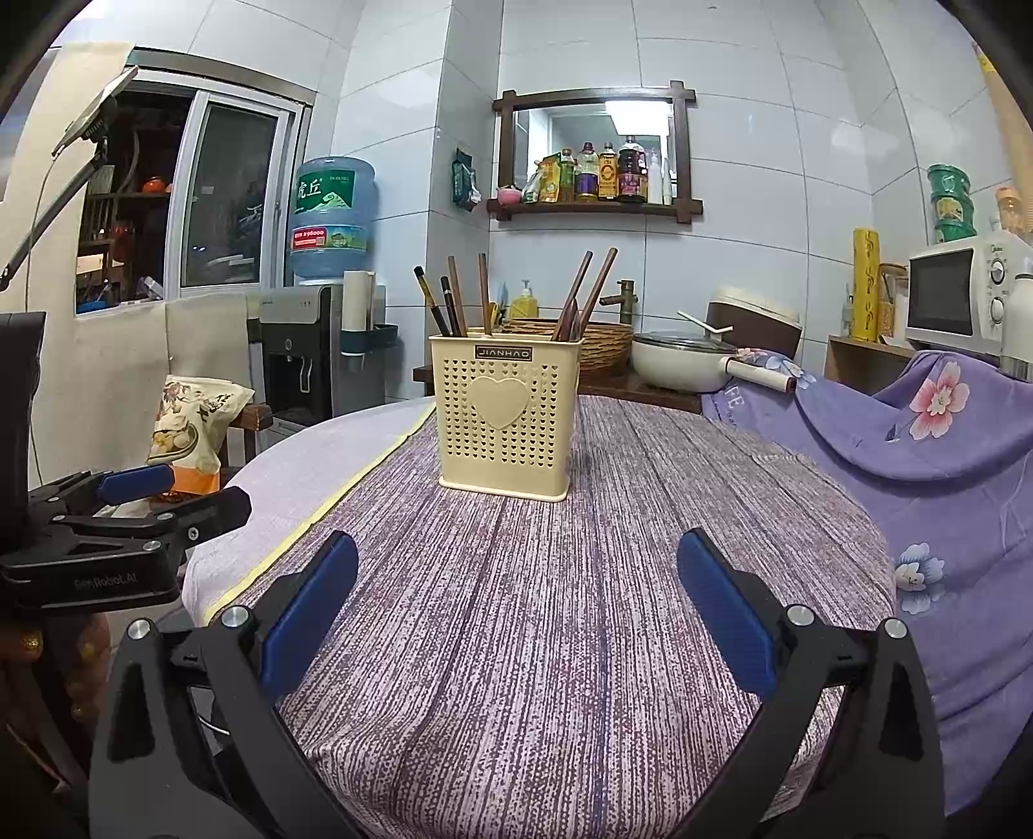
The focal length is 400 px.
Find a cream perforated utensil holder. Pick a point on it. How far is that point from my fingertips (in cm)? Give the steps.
Where the fingertips would meet: pixel (519, 526), depth ≈ 12.9 cm
Cream perforated utensil holder: pixel (503, 392), depth ≈ 35.9 cm
Forward = object depth − fingertip depth = 35.9 − 12.9 = 23.0 cm
Right of the fingertips ≈ -1.2 cm
Down from the fingertips ≈ -5.9 cm
Total distance = √(forward² + right² + down²) = √(23.0² + (-1.2)² + (-5.9)²) = 23.8 cm
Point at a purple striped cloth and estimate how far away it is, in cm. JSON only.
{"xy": [518, 668], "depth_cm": 18.5}
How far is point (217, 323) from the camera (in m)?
0.923
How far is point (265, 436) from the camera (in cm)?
114.9
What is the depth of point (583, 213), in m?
1.261
